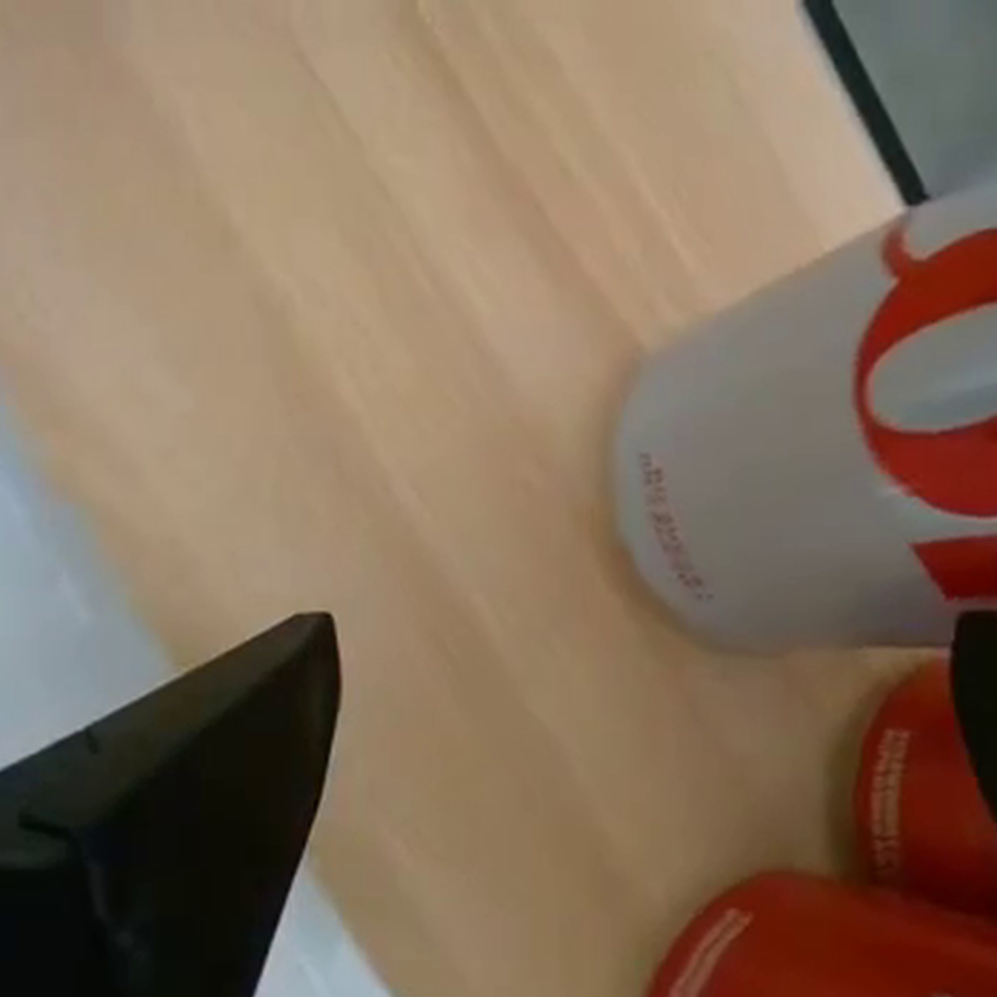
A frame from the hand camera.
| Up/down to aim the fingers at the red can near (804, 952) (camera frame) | down |
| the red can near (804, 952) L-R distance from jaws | right by 1.1 in |
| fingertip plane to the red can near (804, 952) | 0.8 in |
